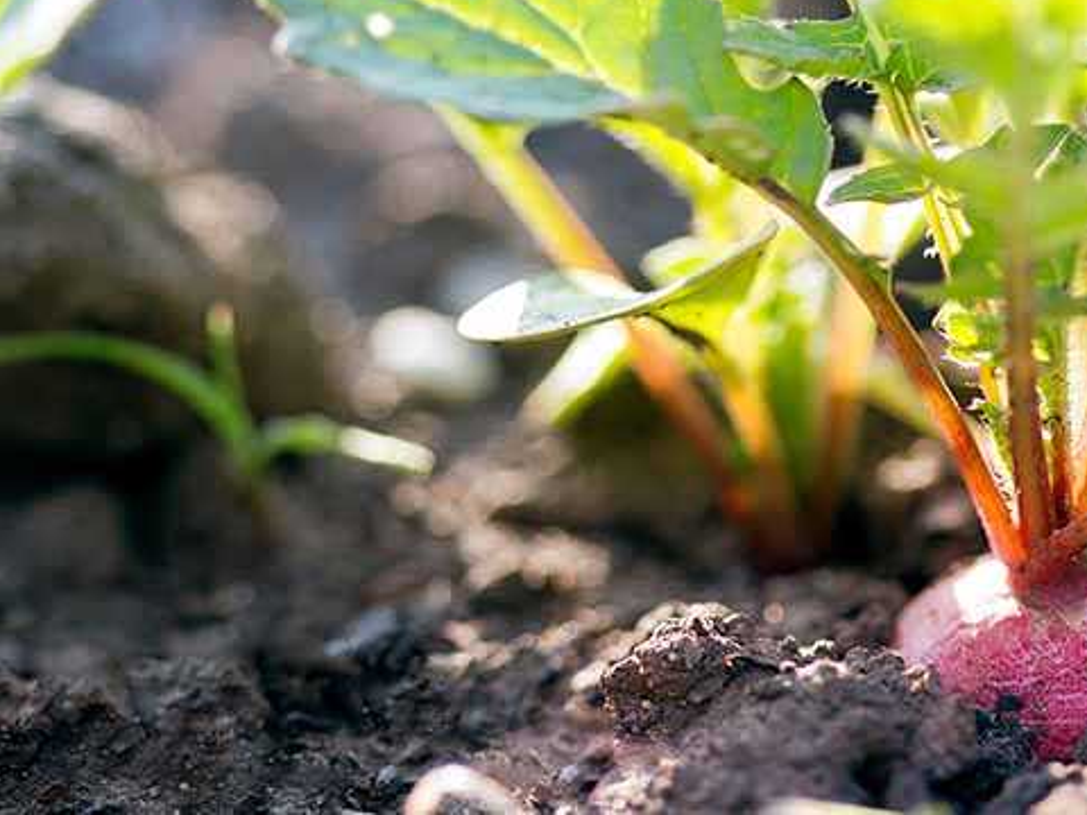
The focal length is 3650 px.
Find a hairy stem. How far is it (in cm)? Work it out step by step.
Location: (596, 256)
Opposite edges: (449, 109), (775, 533)
Apparent span = √((775 - 449)² + (533 - 109)²) = 535 px
True span ≈ 4.9 cm
Depth = focal length · true span / apparent span = 3650 · 4.9 / 535 = 33.4 cm
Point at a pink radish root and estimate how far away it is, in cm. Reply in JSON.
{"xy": [1060, 644], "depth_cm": 27.7}
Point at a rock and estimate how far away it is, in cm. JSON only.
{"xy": [87, 270], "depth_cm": 34.2}
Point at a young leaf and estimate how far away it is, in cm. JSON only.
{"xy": [517, 3], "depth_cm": 26.4}
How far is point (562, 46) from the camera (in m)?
0.27
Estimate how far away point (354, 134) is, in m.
0.43
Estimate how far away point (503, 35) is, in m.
0.26
